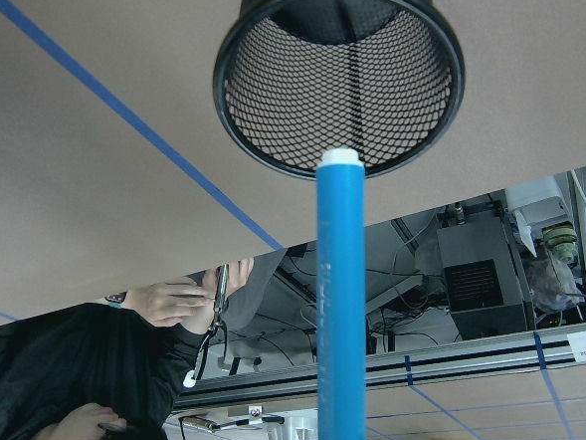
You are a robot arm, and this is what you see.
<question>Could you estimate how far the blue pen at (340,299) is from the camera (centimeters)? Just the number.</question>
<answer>13.0</answer>
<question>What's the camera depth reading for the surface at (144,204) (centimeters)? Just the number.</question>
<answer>39.2</answer>
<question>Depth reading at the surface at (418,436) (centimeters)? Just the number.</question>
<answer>135.1</answer>
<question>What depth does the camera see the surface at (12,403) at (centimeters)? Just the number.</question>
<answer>82.2</answer>
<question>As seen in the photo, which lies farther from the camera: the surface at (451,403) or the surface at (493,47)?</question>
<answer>surface at (451,403)</answer>
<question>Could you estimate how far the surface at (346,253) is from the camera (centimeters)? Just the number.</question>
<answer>12.9</answer>
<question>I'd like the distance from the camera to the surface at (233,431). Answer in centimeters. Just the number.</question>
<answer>127.7</answer>
